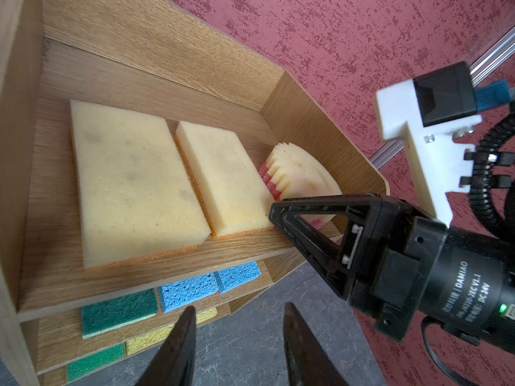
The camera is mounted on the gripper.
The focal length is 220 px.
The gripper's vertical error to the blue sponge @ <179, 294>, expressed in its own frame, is 14.2 cm down.
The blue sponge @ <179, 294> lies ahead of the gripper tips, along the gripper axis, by 13.0 cm.
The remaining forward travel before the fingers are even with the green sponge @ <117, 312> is 8.9 cm.
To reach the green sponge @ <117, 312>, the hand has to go left.
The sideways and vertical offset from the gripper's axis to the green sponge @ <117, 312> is 12.5 cm to the left and 11.8 cm down.
